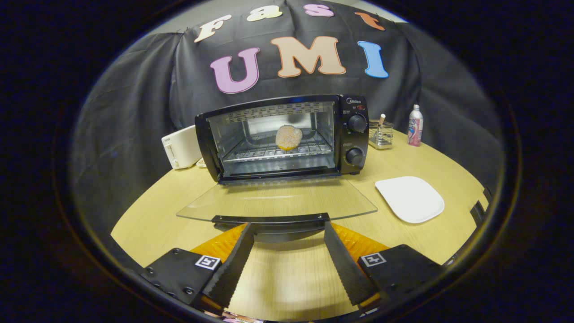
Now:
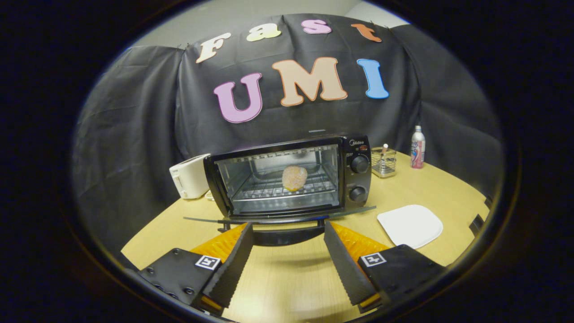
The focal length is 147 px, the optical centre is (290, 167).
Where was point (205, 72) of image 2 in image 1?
[202, 49]
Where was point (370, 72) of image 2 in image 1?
[370, 53]
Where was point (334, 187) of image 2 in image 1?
[330, 148]
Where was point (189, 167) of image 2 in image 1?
[182, 135]
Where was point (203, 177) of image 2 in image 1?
[195, 143]
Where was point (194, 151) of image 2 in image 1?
[187, 123]
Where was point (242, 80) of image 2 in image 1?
[239, 54]
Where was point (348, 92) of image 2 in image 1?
[347, 68]
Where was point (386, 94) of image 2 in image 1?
[386, 74]
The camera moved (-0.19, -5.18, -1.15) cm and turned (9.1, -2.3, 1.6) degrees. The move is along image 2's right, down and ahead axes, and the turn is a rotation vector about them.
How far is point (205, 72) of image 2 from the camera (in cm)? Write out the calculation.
In image 1: (202, 49)
Lens distortion: too large to triangulate
Depth ≈ 63.8 cm
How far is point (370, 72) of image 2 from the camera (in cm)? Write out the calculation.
In image 1: (370, 53)
Lens distortion: too large to triangulate
Depth ≈ 56.6 cm
